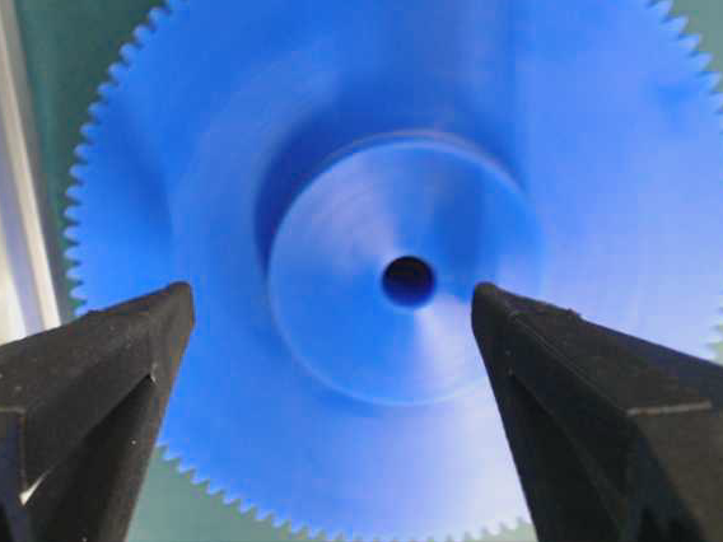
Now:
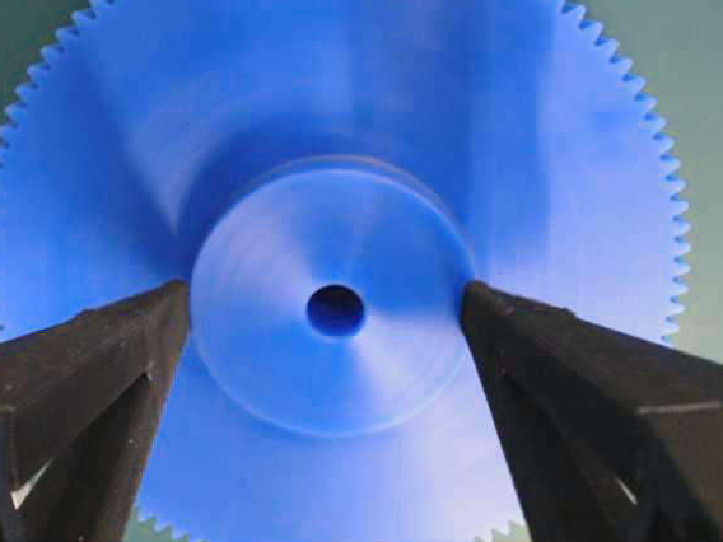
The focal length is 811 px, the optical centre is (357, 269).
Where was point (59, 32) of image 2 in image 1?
[150, 12]
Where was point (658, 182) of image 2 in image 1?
[722, 159]
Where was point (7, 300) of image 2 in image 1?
[92, 271]
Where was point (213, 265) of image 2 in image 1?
[293, 236]
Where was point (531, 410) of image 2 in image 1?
on the gripper
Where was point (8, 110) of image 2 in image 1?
[99, 87]
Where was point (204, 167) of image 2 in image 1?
[284, 142]
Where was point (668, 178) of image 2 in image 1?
out of view
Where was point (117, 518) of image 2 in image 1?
on the gripper
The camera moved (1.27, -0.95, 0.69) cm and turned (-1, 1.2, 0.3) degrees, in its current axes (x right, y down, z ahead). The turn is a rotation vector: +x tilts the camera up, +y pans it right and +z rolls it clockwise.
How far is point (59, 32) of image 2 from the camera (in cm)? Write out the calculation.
Match in image 1: (150, 12)
Lens distortion: small
With the camera's turn undone = (150, 12) rotated by (1, -1.2, -0.3) degrees = (129, -4)
Shift in x = 129 − 59 = 70 px
Pixels from centre = 129 − 357 = -228 px
Depth = (focal length × move right − pixels from centre × move ahead) / shift = (811 × 1.27 − (-228) × 0.69) / 70 = (1029.97 − (-157.32)) / 70 = 1187.29 / 70 = 17.0 cm
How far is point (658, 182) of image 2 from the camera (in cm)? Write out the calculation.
Match in image 1: (722, 159)
Lens distortion: small
With the camera's turn undone = (722, 159) rotated by (1, -1.2, -0.3) degrees = (702, 144)
Shift in x = 702 − 658 = 44 px
Pixels from centre = 702 − 357 = 345 px
Depth = (focal length × move right − pixels from centre × move ahead) / shift = (811 × 1.27 − 345 × 0.69) / 44 = (1029.97 − 238.05) / 44 = 791.92 / 44 = 18.0 cm
